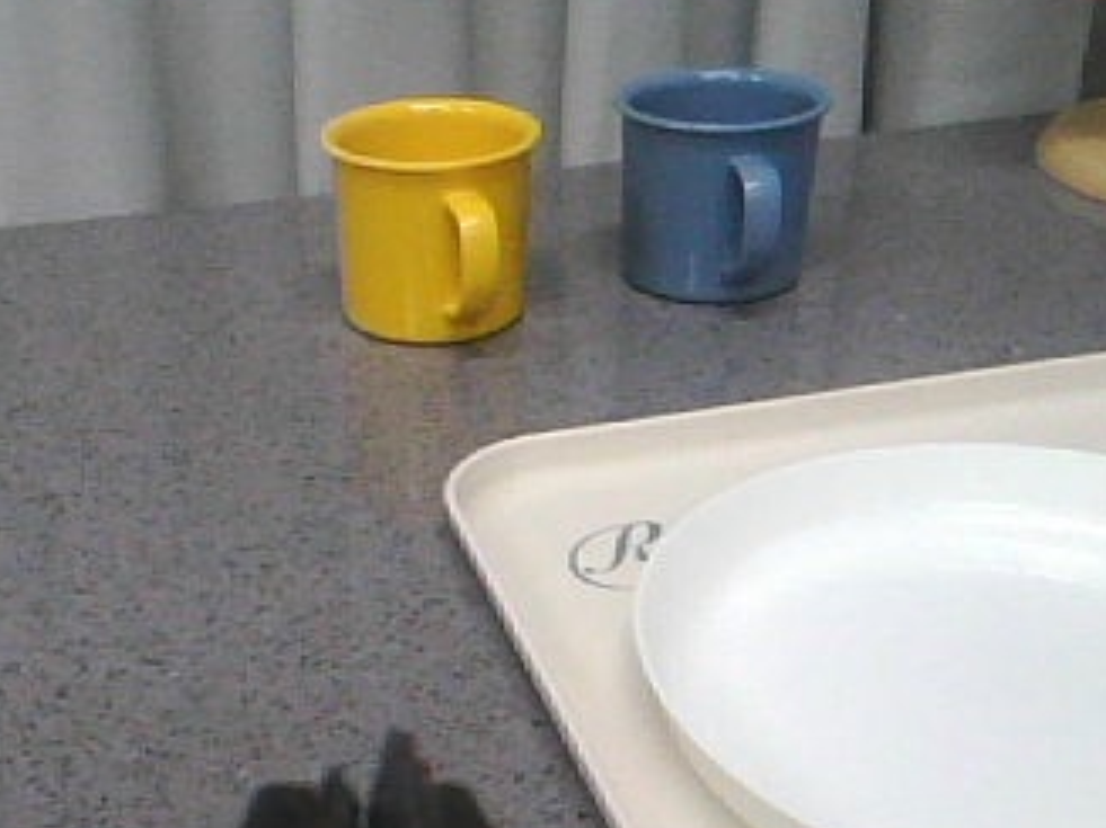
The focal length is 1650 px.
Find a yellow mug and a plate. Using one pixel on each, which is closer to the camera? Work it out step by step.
Yellow mug: at (431, 163), depth ≈ 55.0 cm
Plate: at (1070, 704), depth ≈ 38.4 cm
Depths: 38.4 < 55.0
Closer: plate
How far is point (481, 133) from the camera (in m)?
0.60
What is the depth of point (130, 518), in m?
0.49
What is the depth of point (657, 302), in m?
0.62
